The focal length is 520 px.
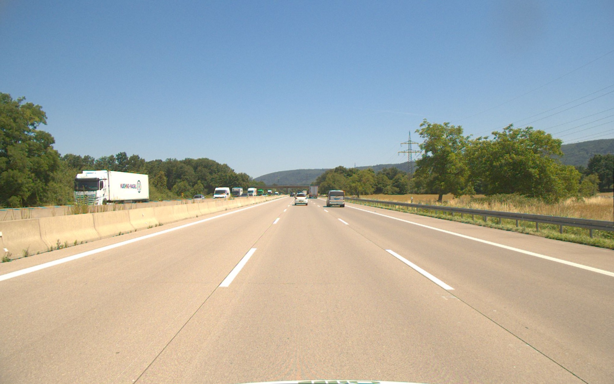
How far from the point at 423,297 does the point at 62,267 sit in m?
7.30

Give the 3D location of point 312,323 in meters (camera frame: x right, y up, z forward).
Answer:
(0.01, -1.54, 6.18)

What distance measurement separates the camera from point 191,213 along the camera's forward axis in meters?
31.0

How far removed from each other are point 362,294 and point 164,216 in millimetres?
18919

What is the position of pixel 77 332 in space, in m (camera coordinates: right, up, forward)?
(-2.52, -1.48, 5.56)

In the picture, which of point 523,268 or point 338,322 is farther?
point 523,268

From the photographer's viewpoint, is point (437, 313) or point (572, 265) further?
point (572, 265)

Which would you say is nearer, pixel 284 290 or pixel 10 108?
pixel 284 290

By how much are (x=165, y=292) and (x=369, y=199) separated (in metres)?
66.2

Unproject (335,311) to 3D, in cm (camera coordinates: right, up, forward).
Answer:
(31, -155, 683)

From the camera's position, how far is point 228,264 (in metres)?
11.1

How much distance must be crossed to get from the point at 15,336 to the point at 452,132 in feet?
241

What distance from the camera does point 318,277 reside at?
9.38m

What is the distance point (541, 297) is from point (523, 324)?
6.10ft

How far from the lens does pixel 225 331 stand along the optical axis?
5.76 m

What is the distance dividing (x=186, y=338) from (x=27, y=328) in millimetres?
1865

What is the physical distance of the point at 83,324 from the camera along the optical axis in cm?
598

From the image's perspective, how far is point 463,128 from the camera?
74.3 metres

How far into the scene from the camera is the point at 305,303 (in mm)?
7175

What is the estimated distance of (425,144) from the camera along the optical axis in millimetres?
75759

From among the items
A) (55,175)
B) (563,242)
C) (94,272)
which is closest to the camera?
(94,272)

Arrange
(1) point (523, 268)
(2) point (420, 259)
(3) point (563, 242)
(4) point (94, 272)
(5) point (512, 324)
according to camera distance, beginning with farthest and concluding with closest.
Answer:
1. (3) point (563, 242)
2. (2) point (420, 259)
3. (1) point (523, 268)
4. (4) point (94, 272)
5. (5) point (512, 324)

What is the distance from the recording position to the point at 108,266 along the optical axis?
35.2ft
